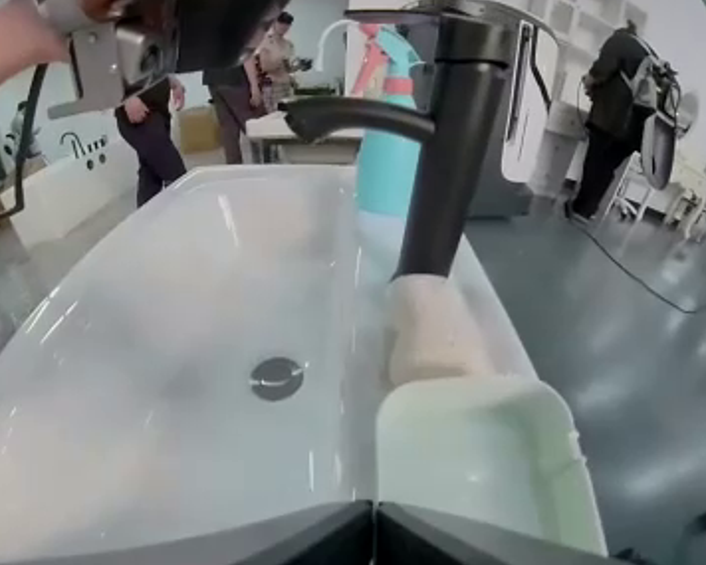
Query: Who's farther from the camera here, pixel x=470, y=256 or pixel x=421, y=165?
Result: pixel x=470, y=256
Query: Of the two, pixel x=498, y=359 and pixel x=256, y=433, which is closest to the camera?
Result: pixel x=498, y=359
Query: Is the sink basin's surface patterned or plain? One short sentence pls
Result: It's plain, glossy white with some light reflections.
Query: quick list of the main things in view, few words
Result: sink, black tap, spray bottle, pale green tub, people, gripper
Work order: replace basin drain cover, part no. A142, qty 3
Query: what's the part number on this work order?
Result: A142
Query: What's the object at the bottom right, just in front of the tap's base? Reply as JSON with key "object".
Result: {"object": "pale green plastic tub"}
Query: Which one is more in the foreground, the faucet @ x=447, y=125 or pixel x=597, y=433?
Result: the faucet @ x=447, y=125
